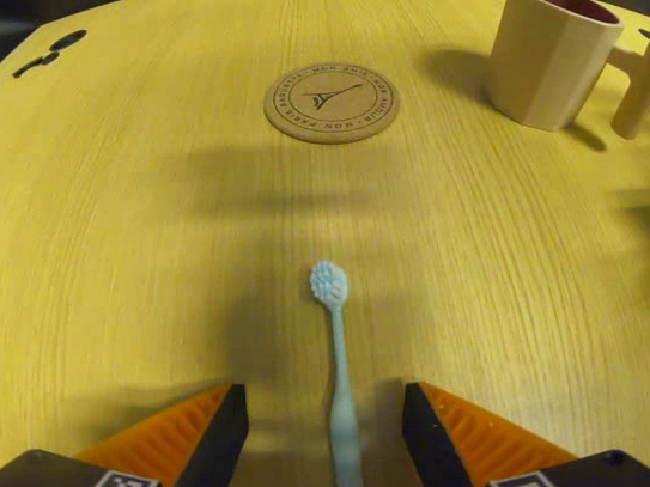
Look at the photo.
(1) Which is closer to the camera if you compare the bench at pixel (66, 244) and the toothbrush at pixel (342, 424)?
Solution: The toothbrush.
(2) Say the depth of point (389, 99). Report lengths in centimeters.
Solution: 24.9 cm.
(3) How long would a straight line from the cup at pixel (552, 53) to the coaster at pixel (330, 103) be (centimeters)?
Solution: 15.2 cm.
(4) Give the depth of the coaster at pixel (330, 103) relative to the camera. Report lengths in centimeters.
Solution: 24.7 cm.
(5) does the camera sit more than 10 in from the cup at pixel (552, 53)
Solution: No.
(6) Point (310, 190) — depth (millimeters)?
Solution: 212 mm.
